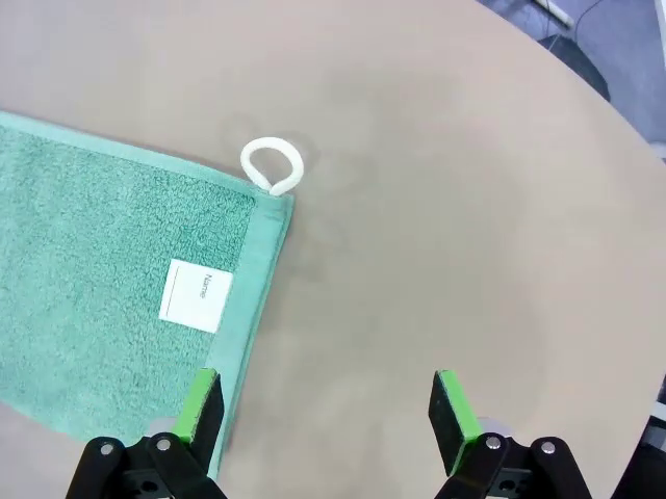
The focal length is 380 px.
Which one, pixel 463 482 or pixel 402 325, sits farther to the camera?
pixel 402 325

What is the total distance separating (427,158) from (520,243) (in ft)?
0.283

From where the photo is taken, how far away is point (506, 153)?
0.222m

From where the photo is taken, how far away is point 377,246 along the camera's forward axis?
8.19 inches

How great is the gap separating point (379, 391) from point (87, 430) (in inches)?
7.26

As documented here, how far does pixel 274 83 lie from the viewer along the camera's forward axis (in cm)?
19.0

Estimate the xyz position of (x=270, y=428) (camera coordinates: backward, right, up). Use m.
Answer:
(-0.203, -0.038, -0.100)

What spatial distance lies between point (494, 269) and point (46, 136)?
286mm

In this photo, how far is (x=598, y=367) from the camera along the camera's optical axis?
0.258m

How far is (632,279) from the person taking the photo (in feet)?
0.853

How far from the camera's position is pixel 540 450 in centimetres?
7.6

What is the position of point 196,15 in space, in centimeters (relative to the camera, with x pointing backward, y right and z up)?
(-17.7, -8.1, 14.1)

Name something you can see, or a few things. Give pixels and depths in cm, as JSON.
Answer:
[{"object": "white label", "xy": [195, 295], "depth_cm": 18.9}]

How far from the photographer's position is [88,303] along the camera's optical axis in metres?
0.176

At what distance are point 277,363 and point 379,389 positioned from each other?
0.207 feet

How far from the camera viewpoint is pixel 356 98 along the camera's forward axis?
0.655 ft

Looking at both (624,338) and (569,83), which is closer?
(569,83)

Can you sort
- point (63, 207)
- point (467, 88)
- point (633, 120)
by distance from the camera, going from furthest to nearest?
point (633, 120) → point (467, 88) → point (63, 207)
